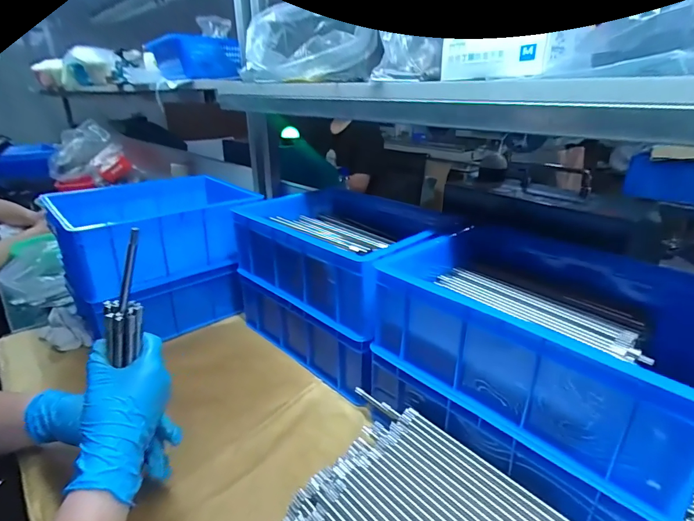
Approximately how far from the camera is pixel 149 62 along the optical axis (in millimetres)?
1325

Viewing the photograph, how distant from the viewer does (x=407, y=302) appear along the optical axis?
45.9 cm

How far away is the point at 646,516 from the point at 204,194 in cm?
93.8

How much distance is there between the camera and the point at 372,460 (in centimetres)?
44.5

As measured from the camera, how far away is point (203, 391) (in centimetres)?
61.2

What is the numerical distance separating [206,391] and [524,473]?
1.490 feet

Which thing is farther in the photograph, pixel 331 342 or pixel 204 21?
pixel 204 21

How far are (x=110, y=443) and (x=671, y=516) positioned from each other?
1.560ft

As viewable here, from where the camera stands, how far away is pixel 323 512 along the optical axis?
16.01 inches

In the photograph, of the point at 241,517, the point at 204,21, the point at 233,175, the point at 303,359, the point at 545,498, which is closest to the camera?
the point at 545,498

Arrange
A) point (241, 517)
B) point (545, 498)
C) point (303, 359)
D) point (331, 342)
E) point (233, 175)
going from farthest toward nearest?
point (233, 175) > point (303, 359) > point (331, 342) > point (241, 517) > point (545, 498)

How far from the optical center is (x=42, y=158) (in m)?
1.628

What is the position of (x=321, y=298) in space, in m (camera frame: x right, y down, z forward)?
(-0.038, 0.057, 0.585)

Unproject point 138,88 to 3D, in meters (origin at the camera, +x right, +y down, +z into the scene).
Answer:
(-0.703, -0.580, 1.323)

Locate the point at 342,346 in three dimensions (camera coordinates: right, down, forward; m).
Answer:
(-0.007, 0.130, 0.595)

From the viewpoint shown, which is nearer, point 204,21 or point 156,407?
point 156,407

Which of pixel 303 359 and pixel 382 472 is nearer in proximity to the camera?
pixel 382 472

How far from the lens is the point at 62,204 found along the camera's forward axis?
707 millimetres

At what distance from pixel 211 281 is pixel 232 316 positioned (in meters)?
0.109

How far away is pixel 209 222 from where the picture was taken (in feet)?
2.383

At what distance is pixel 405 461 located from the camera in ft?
1.457

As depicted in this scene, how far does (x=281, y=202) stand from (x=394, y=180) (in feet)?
4.087

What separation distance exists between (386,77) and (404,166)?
1500 millimetres
